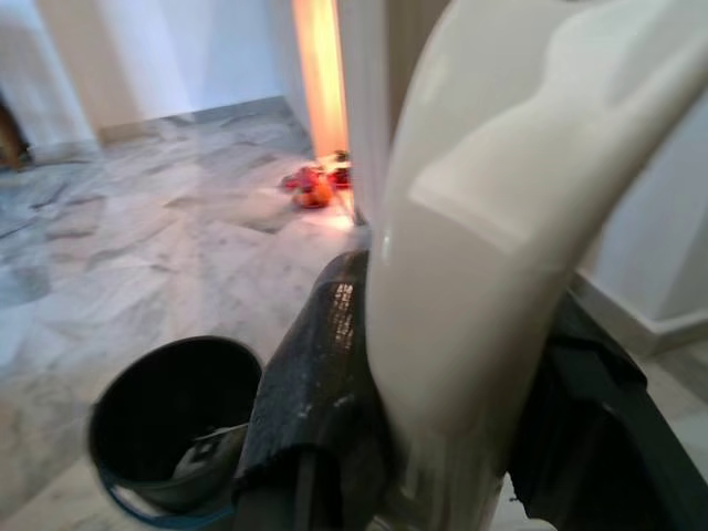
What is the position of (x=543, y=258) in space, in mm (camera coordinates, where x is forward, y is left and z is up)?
(67, -29, 0)

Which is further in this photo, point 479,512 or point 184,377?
point 184,377

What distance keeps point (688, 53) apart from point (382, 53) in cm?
96.1

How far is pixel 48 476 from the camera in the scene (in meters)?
0.898

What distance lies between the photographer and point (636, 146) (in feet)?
0.213

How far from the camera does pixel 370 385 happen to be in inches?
2.55

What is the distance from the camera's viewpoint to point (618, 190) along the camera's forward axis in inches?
2.76

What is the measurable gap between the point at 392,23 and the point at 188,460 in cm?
93.8

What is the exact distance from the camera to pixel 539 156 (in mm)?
65

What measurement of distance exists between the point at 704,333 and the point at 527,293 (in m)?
1.191

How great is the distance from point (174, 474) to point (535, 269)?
0.947 m

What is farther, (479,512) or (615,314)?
(615,314)

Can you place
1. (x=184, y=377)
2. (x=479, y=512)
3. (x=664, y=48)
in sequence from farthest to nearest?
(x=184, y=377) → (x=479, y=512) → (x=664, y=48)

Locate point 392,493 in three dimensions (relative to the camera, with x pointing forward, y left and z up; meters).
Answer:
(0.066, -0.006, -0.035)

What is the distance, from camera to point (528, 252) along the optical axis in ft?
0.220

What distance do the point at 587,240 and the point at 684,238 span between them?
98.2 cm

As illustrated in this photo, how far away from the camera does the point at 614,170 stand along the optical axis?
66 mm

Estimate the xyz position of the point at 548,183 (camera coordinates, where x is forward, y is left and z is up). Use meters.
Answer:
(0.065, -0.028, 0.011)

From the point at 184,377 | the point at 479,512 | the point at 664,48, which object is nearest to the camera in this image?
the point at 664,48

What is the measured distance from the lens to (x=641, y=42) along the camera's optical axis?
56 millimetres

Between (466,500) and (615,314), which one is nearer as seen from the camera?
(466,500)

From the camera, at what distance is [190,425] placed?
88.1cm

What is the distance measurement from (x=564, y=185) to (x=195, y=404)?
0.929 m
